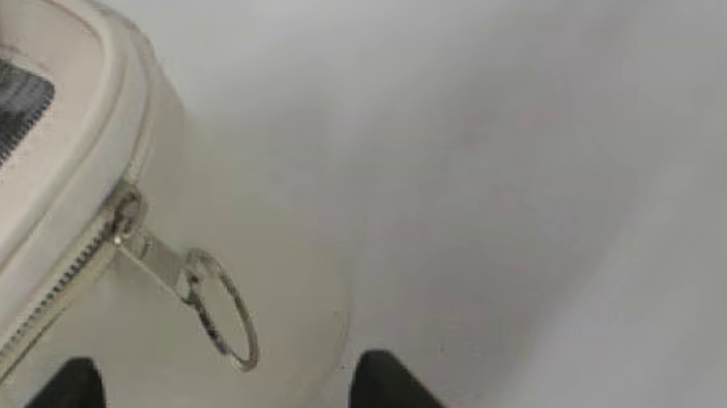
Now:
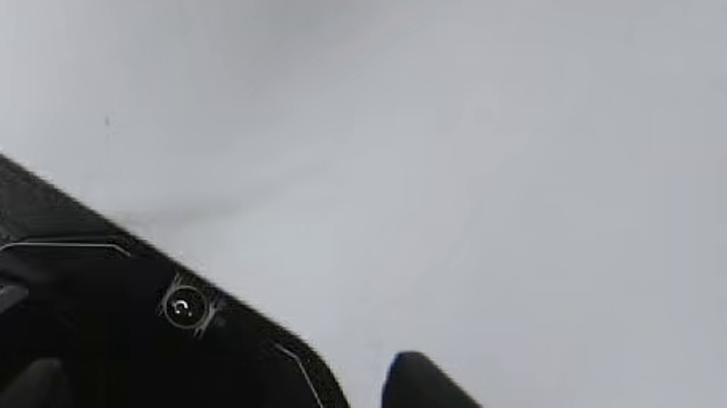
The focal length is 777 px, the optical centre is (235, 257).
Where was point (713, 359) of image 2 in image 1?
out of view
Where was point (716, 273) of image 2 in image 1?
out of view
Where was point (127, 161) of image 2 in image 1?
out of view
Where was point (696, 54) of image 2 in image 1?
out of view
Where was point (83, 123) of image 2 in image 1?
out of view
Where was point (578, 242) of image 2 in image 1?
out of view
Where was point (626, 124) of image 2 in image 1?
out of view
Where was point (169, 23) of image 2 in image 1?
out of view
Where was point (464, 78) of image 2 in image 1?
out of view
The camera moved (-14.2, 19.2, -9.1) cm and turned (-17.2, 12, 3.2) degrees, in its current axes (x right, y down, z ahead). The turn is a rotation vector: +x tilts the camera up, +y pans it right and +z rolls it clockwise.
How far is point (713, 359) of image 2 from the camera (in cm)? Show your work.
In image 1: out of view, so can't triangulate
Estimated depth ≈ 24.0 cm
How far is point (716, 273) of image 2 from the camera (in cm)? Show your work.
In image 1: out of view, so can't triangulate
Estimated depth ≈ 24.3 cm
